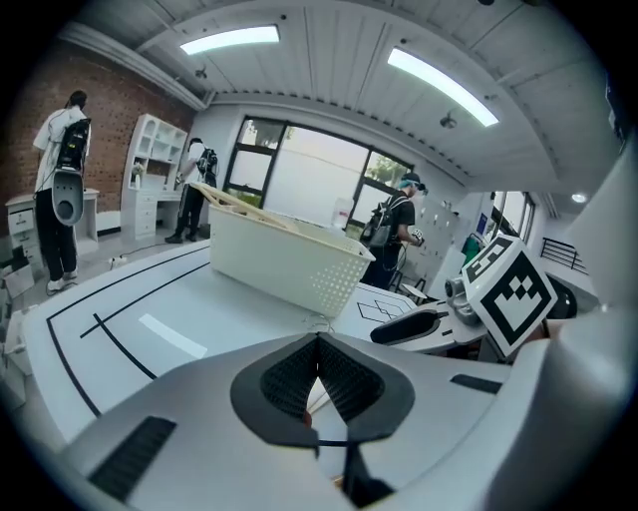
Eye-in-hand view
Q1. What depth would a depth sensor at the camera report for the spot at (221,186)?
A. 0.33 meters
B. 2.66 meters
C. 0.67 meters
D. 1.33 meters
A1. B

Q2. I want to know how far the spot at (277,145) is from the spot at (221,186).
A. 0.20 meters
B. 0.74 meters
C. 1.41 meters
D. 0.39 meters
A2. C

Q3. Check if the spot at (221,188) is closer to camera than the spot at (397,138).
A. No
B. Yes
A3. A

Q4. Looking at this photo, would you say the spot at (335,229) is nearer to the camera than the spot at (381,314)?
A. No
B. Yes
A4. A

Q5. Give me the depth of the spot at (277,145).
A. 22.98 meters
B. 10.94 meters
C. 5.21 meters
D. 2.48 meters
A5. D

